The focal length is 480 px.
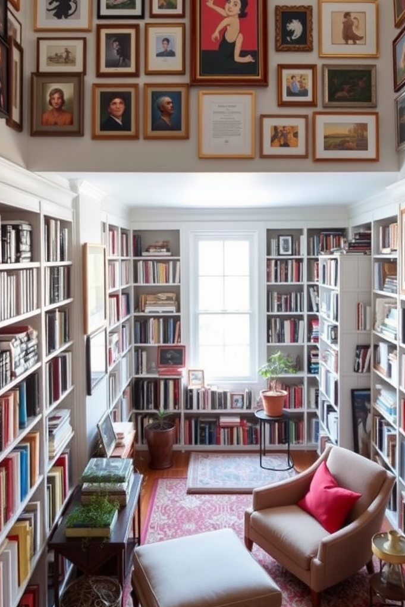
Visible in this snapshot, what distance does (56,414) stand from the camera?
9.57 ft

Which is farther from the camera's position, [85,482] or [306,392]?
[306,392]

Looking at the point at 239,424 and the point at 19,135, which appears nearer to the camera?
the point at 19,135

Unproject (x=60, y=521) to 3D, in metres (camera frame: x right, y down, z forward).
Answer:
(-0.77, 1.18, 2.74)

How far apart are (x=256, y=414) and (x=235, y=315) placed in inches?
42.6

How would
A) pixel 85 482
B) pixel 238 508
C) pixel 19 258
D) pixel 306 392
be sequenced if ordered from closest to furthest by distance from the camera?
pixel 19 258 → pixel 85 482 → pixel 238 508 → pixel 306 392

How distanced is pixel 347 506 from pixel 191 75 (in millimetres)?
2608

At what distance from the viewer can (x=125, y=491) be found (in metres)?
2.78

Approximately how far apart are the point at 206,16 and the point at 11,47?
1.00m

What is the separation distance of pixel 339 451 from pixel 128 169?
225cm

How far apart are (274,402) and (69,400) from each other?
6.72 feet

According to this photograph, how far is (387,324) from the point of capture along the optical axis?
3406mm

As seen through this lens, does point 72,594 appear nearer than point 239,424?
Yes

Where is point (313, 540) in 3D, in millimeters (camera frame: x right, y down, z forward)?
(635, 1343, 2810)

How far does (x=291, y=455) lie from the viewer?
4.80m

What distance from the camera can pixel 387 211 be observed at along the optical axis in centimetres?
332

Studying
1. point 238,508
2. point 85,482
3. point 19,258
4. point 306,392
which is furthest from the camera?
point 306,392

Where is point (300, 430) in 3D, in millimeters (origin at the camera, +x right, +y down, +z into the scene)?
(1005, 1288, 4951)

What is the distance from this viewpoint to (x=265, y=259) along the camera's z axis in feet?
16.0

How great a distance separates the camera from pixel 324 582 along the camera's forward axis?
269 centimetres

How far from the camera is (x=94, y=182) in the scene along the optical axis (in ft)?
9.92

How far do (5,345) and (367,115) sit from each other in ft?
7.07

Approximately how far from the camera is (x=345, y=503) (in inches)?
113
